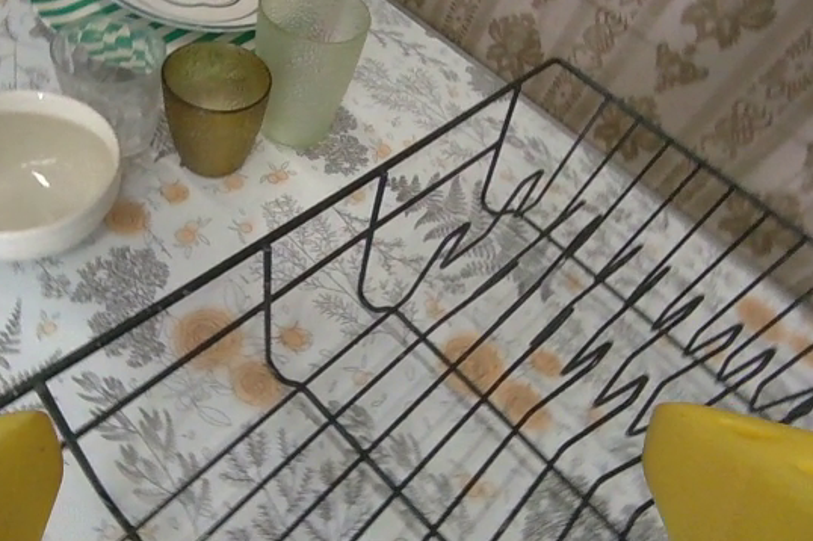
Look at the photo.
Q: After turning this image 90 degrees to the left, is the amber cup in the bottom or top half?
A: bottom
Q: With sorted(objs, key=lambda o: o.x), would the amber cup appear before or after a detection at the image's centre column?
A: before
